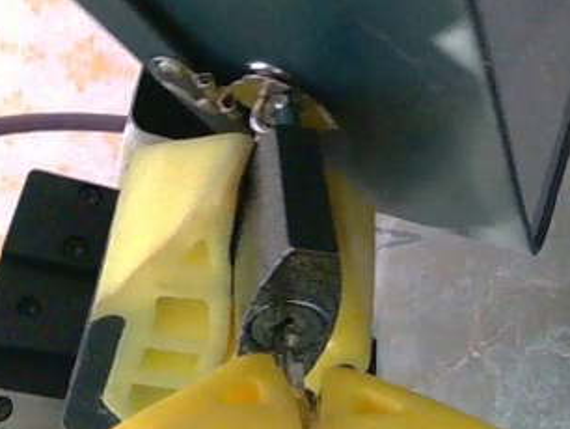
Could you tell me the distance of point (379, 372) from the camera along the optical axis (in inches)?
17.10

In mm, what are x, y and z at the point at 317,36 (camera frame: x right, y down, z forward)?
(5, -26, 102)

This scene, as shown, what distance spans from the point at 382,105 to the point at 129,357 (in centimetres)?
6.5

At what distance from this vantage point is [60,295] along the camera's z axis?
18.7 centimetres

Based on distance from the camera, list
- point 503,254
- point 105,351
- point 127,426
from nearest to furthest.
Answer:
point 127,426
point 105,351
point 503,254

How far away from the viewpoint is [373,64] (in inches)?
4.13

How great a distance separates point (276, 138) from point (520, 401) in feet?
0.560

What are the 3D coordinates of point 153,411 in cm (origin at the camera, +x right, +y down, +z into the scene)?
(-1.4, 2.0, 8.0)

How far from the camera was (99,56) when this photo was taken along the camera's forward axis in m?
0.773

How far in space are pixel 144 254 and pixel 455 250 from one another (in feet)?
0.760

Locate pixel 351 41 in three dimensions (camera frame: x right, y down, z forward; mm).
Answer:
(9, -24, 101)

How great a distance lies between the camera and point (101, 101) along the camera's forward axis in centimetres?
78.1

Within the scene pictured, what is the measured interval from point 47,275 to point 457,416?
13.4 cm

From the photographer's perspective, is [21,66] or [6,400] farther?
[21,66]

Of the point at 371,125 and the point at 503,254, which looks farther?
the point at 503,254

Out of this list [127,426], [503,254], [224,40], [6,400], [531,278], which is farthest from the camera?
[503,254]

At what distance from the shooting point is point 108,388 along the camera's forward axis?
14.3 centimetres

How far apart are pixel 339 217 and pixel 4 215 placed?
2.401 feet

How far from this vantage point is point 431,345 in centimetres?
34.7

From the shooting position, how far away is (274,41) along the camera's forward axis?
0.109 meters

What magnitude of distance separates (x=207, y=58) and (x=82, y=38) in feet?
2.284

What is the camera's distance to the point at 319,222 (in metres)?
0.105
